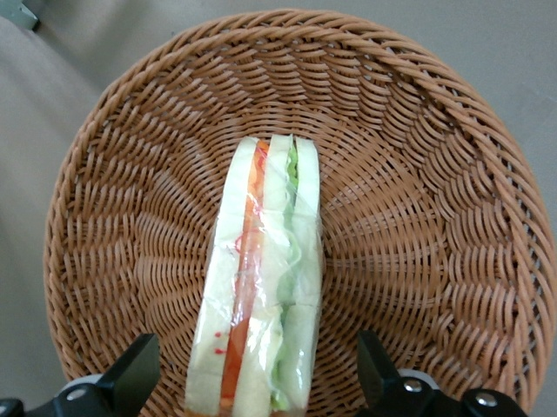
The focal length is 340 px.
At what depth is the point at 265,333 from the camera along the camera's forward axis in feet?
0.415

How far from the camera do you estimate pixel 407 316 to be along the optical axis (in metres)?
0.210

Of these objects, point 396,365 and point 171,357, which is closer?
point 396,365

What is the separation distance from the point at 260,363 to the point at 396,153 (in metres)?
0.152

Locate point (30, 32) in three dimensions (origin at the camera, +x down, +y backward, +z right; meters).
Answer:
(-0.161, -0.300, -0.223)

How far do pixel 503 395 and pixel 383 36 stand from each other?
0.160m

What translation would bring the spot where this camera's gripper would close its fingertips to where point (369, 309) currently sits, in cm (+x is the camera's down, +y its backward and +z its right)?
(0.9, -5.3, 6.9)

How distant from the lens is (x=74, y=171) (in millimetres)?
219

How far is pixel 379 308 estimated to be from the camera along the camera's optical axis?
21.4cm

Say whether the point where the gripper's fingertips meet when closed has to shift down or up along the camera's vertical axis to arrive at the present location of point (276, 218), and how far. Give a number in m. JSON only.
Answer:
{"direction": "up", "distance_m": 0.050}

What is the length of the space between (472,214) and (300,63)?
0.420ft

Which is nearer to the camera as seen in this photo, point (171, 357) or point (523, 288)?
point (523, 288)

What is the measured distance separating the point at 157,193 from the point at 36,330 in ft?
0.588

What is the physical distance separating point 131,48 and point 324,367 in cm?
28.6

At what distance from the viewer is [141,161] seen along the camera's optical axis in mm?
243

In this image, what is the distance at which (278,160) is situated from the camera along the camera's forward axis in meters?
0.190

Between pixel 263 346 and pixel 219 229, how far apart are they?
59 millimetres

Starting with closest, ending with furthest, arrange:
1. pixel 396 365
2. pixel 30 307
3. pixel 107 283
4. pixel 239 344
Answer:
1. pixel 239 344
2. pixel 396 365
3. pixel 107 283
4. pixel 30 307

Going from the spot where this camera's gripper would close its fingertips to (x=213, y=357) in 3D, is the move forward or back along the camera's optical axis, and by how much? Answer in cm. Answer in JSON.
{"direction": "back", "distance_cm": 4.0}

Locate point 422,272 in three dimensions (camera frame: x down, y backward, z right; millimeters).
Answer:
(36, -207, 87)

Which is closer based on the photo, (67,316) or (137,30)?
(67,316)

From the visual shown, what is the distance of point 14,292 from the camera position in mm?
305

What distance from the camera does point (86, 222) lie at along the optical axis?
0.235 meters

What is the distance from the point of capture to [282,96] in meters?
0.226

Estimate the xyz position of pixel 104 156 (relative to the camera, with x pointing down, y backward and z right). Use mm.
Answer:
(-39, -228, -120)

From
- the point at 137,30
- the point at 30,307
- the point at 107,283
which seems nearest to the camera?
the point at 107,283

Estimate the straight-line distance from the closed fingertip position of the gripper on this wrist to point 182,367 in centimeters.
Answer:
11.8
